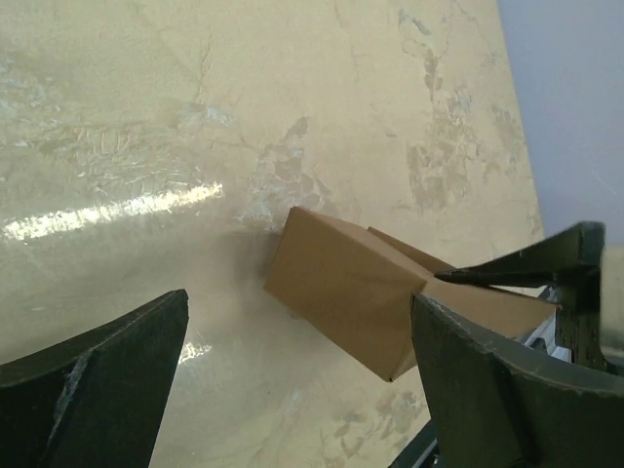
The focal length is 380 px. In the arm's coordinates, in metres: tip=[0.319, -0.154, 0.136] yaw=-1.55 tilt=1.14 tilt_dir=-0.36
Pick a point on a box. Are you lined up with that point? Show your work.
Box: pixel (343, 275)
Spot straight below the gripper: (178, 299)
Gap right in the picture ≈ 0.060 m
Gap up in the picture ≈ 0.014 m
Picture right, in the arm's axes = (cos(yaw), sin(yaw)) = (cos(-1.55), sin(-1.55)) = (0.021, -1.000)
Picture up, in the arm's axes = (-sin(yaw), cos(yaw)) = (1.000, 0.021)
Move = gap right * picture right + gap up * picture up = 0.060 * (0.021, -1.000) + 0.014 * (1.000, 0.021) = (0.015, -0.060) m
Target = tip + move = (0.319, -0.154) + (0.015, -0.060) = (0.334, -0.214) m
Distance to move = sqrt(0.015^2 + (-0.060)^2) = 0.062 m
Lined up (within 0.02 m)? 0.062 >= 0.02, so no
